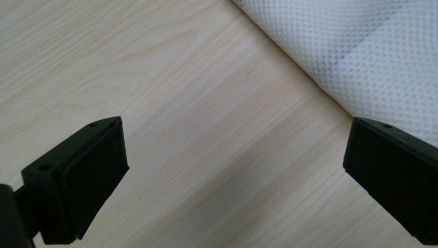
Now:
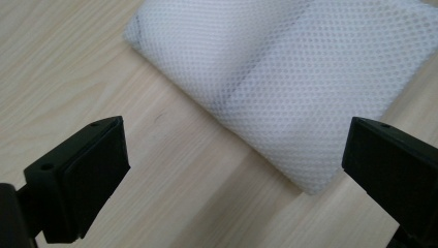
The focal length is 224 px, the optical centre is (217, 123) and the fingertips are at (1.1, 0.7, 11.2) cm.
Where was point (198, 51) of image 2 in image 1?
[306, 12]
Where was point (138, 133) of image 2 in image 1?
[229, 85]
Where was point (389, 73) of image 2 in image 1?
out of view
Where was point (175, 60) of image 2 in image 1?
[277, 20]
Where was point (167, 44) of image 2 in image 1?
[272, 3]
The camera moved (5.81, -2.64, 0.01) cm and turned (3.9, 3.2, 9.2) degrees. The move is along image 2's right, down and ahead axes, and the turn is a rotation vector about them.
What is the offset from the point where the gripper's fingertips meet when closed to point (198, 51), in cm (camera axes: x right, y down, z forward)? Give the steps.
Match in image 1: (306, 12)
Lens distortion: small
Corrected for the turn = (306, 12) rotated by (-3.9, -3.2, -9.2) degrees = (273, 21)
Parallax in x = 273 - 198 = 75 px
Pixels from centre = 273 - 217 = 56 px
Depth = (focal length * move right - pixels from centre * move ahead) / parallax = (224 * 5.81 - 56 * 0.01) / 75 = (1301.44 - 0.56) / 75 = 1300.88 / 75 = 17.3 cm
Right of the camera = (x - centre x) * depth / focal length = (198 - 217) * 17.3 / 224 = -1.5 cm
Down from the camera = (y - centre y) * depth / focal length = (51 - 123) * 17.3 / 224 = -5.6 cm
Offset = (right, down, depth) - fingertips = (-1.5, -5.6, 17.3) - (1.1, 0.7, 11.2) = (-2.6, -6.3, 6.1) cm
Would the fingertips close on that exact spot? no
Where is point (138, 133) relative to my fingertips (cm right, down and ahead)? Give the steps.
Match in image 1: (229, 85)
Lens distortion: small
Corrected for the turn = (229, 85) rotated by (-3.9, -3.2, -9.2) degrees = (212, 100)
Parallax in x = 212 - 138 = 74 px
Pixels from centre = 212 - 217 = -5 px
Depth = (focal length * move right - pixels from centre * move ahead) / parallax = (224 * 5.81 - (-5) * 0.01) / 74 = (1301.44 - (-0.05)) / 74 = 1301.49 / 74 = 17.6 cm
Right of the camera = (x - centre x) * depth / focal length = (138 - 217) * 17.6 / 224 = -6.2 cm
Down from the camera = (y - centre y) * depth / focal length = (133 - 123) * 17.6 / 224 = 0.8 cm
Offset = (right, down, depth) - fingertips = (-6.2, 0.8, 17.6) - (1.1, 0.7, 11.2) = (-7.3, 0.1, 6.4) cm
Would the fingertips close on that exact spot? no
